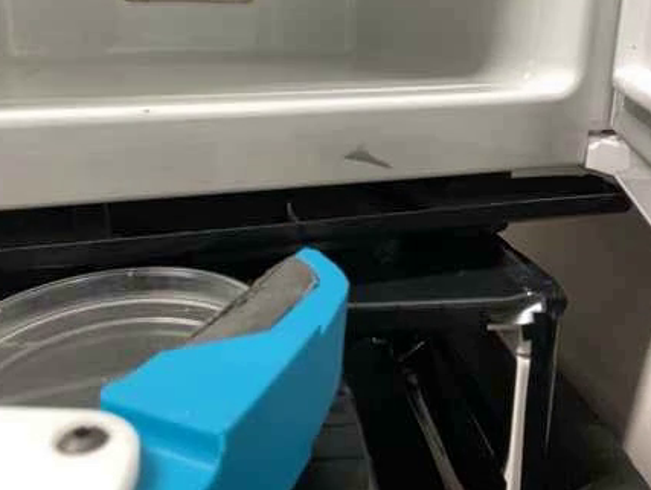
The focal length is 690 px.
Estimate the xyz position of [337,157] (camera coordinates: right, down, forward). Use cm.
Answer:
(0.5, -3.4, 26.9)

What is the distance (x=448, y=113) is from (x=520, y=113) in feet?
0.103

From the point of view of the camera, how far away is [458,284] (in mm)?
277

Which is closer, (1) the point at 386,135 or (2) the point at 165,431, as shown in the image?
(2) the point at 165,431

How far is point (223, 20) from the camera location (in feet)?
1.646

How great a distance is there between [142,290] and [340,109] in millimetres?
101

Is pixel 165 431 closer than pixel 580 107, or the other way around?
pixel 165 431

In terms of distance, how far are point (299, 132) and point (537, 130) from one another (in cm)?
10.1

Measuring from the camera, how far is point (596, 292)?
38.9 centimetres

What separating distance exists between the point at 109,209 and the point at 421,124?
127 millimetres

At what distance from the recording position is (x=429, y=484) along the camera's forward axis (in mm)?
410

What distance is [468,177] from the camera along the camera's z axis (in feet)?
0.963

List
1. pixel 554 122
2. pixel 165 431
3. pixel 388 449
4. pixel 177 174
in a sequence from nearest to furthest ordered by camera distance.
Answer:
pixel 165 431 < pixel 177 174 < pixel 554 122 < pixel 388 449

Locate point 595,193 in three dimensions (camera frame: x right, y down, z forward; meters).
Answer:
(0.115, -0.022, 0.299)

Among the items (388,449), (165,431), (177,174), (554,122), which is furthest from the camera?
(388,449)

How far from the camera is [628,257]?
14.06 inches

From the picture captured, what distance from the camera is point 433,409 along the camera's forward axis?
1.450 feet

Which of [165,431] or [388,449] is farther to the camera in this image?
[388,449]

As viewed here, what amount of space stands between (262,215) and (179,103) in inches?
2.18

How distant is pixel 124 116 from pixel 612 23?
0.197m

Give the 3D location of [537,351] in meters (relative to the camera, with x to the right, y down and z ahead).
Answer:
(0.082, 0.041, 0.273)

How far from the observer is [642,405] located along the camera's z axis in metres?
0.351

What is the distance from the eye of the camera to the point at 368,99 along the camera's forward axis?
269mm
